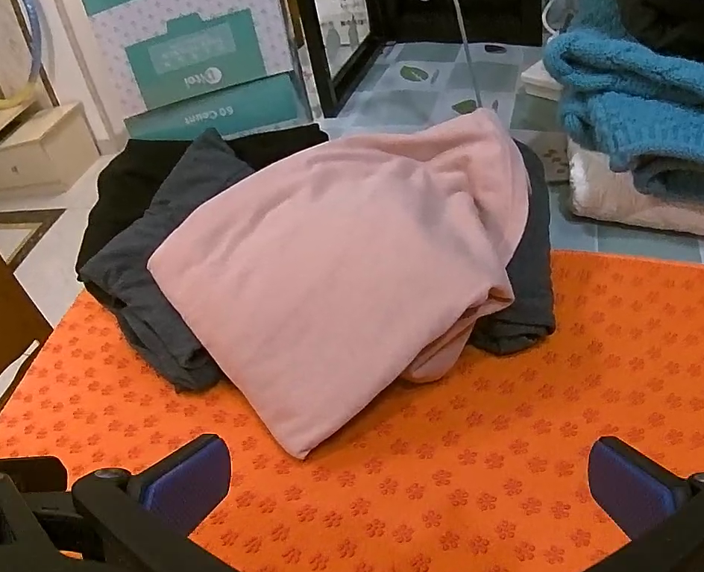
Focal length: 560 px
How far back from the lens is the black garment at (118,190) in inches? Roughly 19.7 in from the viewpoint.
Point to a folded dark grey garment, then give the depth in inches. (156,235), 17.3 in
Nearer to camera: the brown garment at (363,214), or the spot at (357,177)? There isn't a brown garment in this view.
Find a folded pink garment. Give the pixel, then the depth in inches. (342,265), 13.5 in
